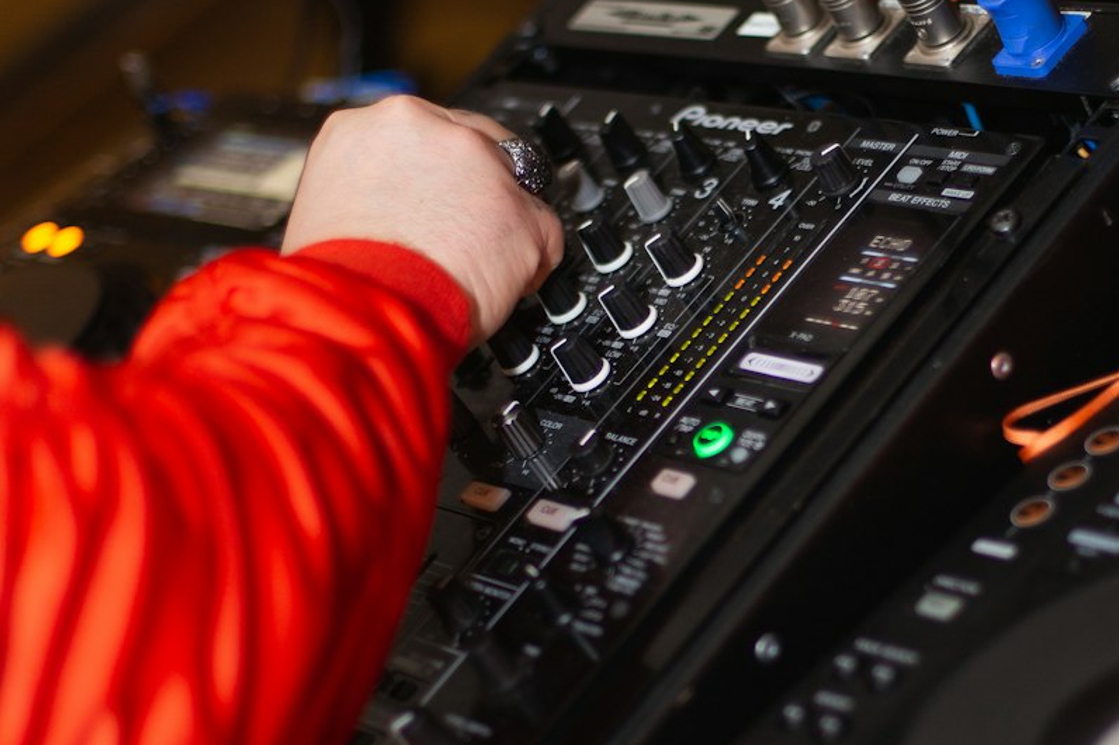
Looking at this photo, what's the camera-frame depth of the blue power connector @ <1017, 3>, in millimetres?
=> about 1332 millimetres
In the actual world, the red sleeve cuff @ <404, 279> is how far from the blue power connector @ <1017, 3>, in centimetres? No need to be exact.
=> about 30 centimetres
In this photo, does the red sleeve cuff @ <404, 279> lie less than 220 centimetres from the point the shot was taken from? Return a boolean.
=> true
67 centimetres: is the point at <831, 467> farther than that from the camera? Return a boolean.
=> true
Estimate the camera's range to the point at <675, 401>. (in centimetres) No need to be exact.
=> about 129 centimetres
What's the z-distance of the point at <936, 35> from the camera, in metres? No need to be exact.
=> about 1.36 metres
